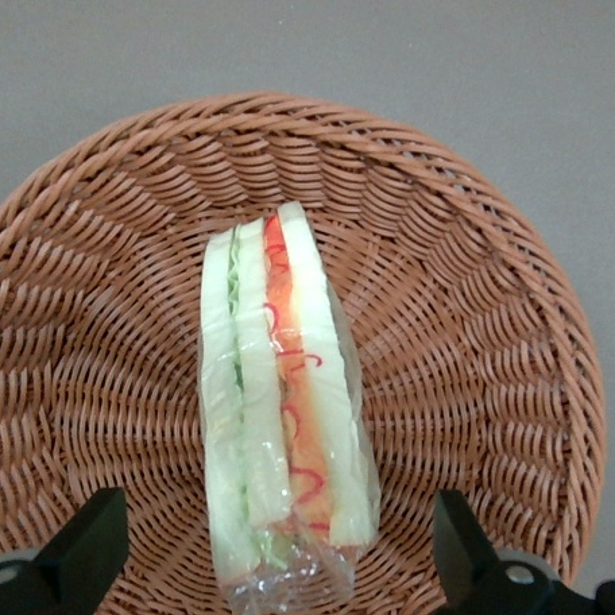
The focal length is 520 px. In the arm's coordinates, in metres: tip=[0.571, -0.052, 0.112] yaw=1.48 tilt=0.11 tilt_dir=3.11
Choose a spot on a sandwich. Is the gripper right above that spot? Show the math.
Sandwich: at (278, 403)
Going straight down, the gripper lands at: (284, 498)
Error right in the image ≈ -0.002 m
Error up in the image ≈ 0.029 m
Image right, in the arm's axes = (cos(yaw), sin(yaw)) = (cos(1.48), sin(1.48)) = (0.091, 0.996)
Image up, in the arm's axes = (-sin(yaw), cos(yaw)) = (-0.996, 0.091)
Move = error right × image right + error up × image up = -0.002 × (0.091, 0.996) + 0.029 × (-0.996, 0.091) = (-0.029, 0.001) m
Target = tip + move = (0.571, -0.052) + (-0.029, 0.001) = (0.542, -0.051) m
Distance to move = √((-0.029)² + 0.001²) = 0.029 m
Lined up (within 0.02 m)? 0.029 ≥ 0.02, so no
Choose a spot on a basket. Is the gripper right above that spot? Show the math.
Basket: at (51, 349)
Going straight down, the gripper lands at: (284, 498)
Error right in the image ≈ -0.122 m
Error up in the image ≈ 0.038 m
Image right, in the arm's axes = (cos(yaw), sin(yaw)) = (cos(1.48), sin(1.48)) = (0.091, 0.996)
Image up, in the arm's axes = (-sin(yaw), cos(yaw)) = (-0.996, 0.091)
Move = error right × image right + error up × image up = -0.122 × (0.091, 0.996) + 0.038 × (-0.996, 0.091) = (-0.049, -0.118) m
Target = tip + move = (0.571, -0.052) + (-0.049, -0.118) = (0.522, -0.170) m
Distance to move = √((-0.049)² + (-0.118)²) = 0.128 m
Lined up (within 0.02 m)? 0.128 ≥ 0.02, so no
